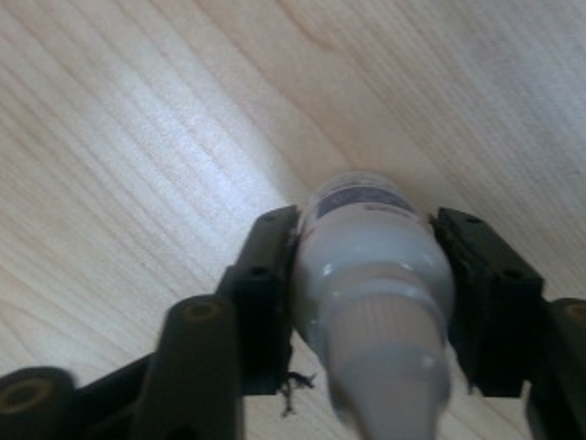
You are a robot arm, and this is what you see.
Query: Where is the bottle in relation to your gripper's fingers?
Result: The bottle is between the two black fingers of my gripper.
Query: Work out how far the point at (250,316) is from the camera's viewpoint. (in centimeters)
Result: 7.6
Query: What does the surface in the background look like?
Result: It is a light, wood-grained surface with a shiny patch of reflected light.
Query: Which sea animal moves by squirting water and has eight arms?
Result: An octopus
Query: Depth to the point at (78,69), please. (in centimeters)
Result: 11.6
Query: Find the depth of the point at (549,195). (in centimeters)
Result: 11.4
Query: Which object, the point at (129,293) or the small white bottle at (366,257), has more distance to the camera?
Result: point at (129,293)
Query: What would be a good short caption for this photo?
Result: A black gripper holds a small white bottle above a pale wood-grain surface.
